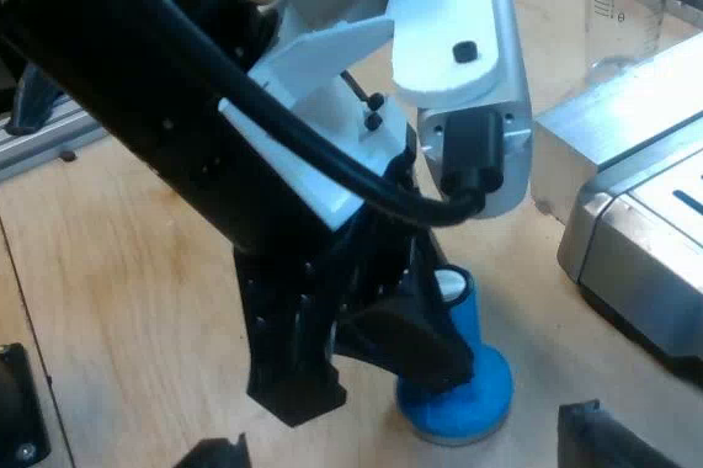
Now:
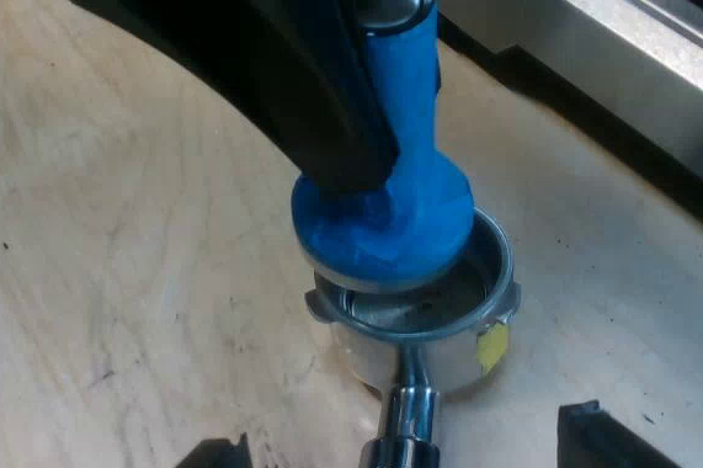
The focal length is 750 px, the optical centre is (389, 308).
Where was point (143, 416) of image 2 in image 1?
out of view
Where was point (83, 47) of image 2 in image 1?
hidden
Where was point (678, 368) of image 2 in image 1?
out of view
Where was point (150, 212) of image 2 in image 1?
out of view
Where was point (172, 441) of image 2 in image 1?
out of view
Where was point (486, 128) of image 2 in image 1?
[663, 429]
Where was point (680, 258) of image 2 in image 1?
out of view
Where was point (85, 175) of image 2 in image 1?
[270, 461]
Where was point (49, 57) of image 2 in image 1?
[238, 328]
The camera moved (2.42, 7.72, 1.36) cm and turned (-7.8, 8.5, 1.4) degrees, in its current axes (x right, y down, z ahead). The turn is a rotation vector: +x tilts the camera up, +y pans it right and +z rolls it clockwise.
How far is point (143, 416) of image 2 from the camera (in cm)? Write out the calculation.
In image 1: out of view, so can't triangulate
Depth ≈ 24.3 cm
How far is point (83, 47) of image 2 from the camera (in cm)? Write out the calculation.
In image 1: hidden, so can't triangulate
Depth ≈ 34.9 cm
